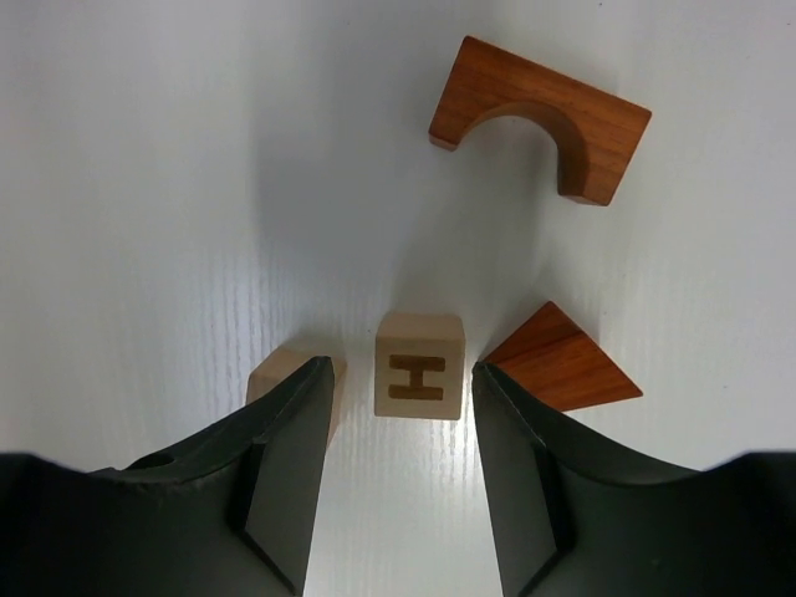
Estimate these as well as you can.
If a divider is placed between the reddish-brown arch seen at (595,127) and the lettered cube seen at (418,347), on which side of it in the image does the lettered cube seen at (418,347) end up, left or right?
Left.

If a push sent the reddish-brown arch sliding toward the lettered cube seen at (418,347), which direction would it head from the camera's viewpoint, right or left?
Left.

